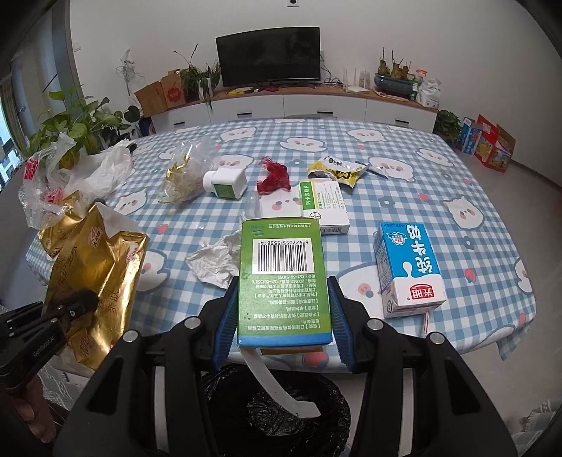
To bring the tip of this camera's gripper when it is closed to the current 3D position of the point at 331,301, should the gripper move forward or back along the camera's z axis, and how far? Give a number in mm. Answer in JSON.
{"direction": "back", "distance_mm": 28}

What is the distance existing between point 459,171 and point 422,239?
1.146 ft

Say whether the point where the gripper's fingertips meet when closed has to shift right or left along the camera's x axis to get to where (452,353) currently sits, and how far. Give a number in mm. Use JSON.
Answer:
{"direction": "right", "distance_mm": 57}

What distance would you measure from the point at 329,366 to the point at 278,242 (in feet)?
0.512

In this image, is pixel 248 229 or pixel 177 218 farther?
pixel 177 218

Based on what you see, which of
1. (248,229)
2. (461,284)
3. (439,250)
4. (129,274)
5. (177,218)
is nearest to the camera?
(248,229)

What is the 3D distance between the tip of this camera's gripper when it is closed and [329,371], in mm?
141

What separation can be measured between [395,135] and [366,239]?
396 millimetres

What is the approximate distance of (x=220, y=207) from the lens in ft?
1.121

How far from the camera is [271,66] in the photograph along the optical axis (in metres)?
1.204

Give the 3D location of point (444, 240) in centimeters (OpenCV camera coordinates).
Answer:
(24.4, 1.7, 27.1)

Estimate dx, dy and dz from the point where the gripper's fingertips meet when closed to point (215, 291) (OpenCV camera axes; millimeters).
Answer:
(-87, 39, 115)

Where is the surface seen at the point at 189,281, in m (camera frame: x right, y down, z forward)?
(-0.125, 0.067, 0.255)

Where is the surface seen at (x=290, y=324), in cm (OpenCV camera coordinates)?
(0.2, 4.6, 9.7)

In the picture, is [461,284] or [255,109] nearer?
[461,284]

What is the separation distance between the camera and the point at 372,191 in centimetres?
34.9

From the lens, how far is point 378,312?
0.215 meters

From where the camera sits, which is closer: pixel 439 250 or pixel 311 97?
pixel 439 250

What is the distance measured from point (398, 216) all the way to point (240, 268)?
284 millimetres

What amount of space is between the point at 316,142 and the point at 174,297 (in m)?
0.427

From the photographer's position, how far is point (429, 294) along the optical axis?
181 mm

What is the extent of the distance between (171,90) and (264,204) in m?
1.553

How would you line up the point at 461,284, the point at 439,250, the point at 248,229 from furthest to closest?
1. the point at 439,250
2. the point at 461,284
3. the point at 248,229

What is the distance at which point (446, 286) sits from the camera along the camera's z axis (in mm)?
223

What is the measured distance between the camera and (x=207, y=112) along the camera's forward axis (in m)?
1.373

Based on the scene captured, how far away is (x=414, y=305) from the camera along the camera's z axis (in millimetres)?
178

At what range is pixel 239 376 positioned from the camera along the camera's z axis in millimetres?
352
